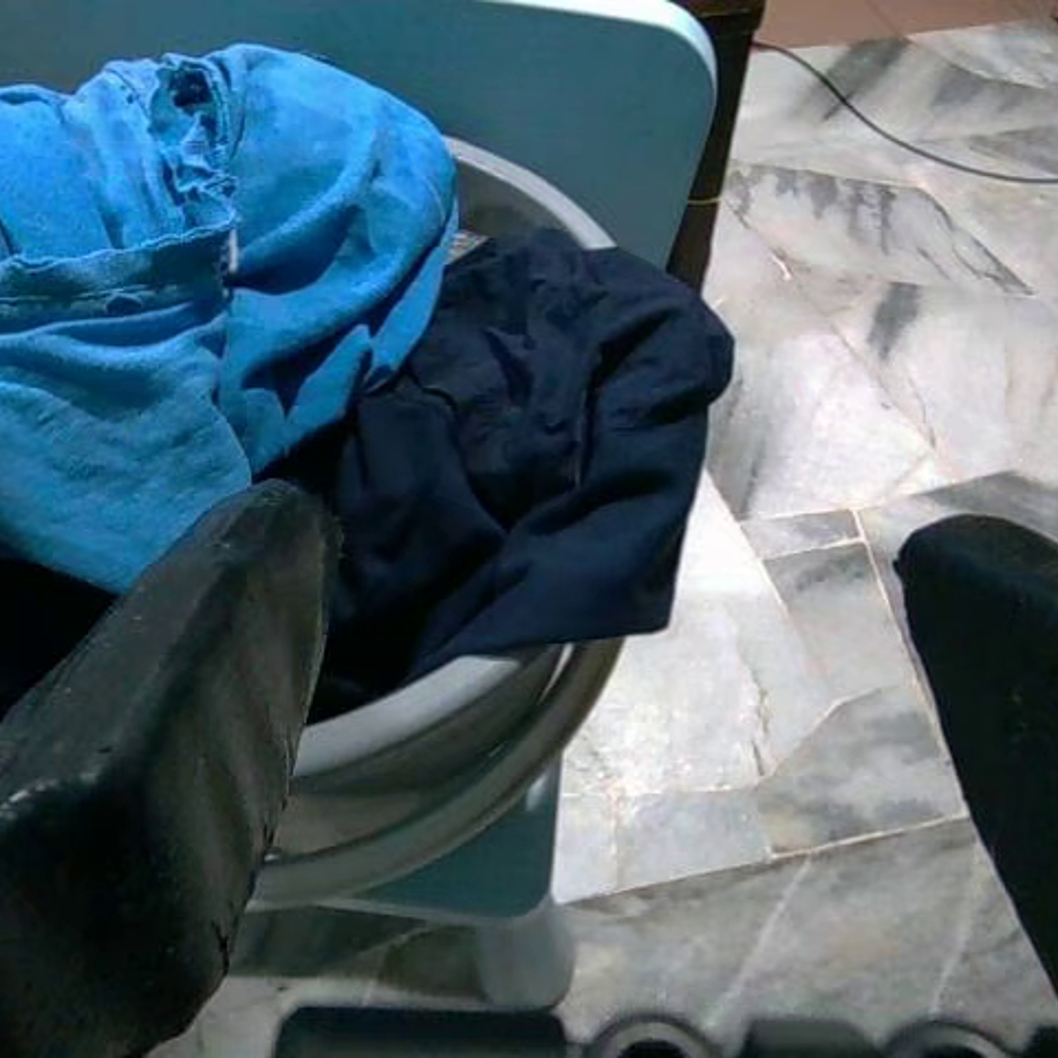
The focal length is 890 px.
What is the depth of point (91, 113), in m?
0.288
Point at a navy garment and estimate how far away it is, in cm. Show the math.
Pixel: (514, 483)
Opposite edges: (342, 449), (682, 535)
Span in the image = sqrt((682 - 342)^2 + (535 - 449)^2) = 351 px
Physical span: about 12.3 cm
Depth = focal length * physical span / span in the image = 890 * 12.3 / 351 = 31.2 cm
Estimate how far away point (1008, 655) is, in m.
0.081
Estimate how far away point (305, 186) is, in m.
0.320
